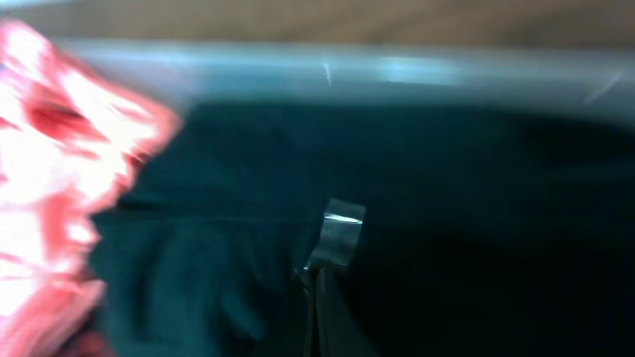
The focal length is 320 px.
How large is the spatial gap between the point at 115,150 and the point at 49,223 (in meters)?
0.053

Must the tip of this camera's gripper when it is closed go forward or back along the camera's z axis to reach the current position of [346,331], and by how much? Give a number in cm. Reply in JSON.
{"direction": "back", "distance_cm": 3.5}

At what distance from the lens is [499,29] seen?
0.243 meters

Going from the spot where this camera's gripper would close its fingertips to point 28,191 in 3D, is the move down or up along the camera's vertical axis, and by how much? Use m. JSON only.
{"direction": "up", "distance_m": 0.026}

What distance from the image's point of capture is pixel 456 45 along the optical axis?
251 millimetres

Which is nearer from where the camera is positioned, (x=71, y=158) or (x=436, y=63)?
(x=71, y=158)

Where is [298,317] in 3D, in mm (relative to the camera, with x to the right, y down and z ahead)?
(-3, 29, 65)

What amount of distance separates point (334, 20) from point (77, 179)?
0.800ft

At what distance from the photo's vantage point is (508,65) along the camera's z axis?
0.231 metres

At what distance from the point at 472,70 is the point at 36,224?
0.960ft

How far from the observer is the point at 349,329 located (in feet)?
0.199

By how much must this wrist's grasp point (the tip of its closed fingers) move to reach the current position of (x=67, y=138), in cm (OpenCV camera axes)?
(-14.0, -5.7, 8.6)

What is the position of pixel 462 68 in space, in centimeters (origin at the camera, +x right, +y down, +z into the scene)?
(11.0, -8.0, 23.7)

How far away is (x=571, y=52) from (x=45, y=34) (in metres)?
0.649

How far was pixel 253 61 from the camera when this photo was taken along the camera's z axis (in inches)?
12.53

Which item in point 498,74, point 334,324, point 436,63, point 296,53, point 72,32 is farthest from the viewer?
point 72,32

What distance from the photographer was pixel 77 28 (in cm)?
45.1

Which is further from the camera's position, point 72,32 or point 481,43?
point 72,32

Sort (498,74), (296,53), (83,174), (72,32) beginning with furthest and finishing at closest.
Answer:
(72,32), (296,53), (498,74), (83,174)

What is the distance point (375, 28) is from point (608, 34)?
0.163 meters

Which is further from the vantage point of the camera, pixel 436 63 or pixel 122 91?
pixel 436 63

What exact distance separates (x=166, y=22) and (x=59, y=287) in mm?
334

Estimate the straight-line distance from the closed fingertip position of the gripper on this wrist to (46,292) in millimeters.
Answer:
151

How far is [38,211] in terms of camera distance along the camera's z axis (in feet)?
0.579

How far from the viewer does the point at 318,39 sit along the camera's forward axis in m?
0.299

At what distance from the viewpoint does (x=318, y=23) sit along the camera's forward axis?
305 mm

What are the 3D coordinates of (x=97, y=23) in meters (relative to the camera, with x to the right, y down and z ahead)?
(-0.298, -0.212, 0.438)
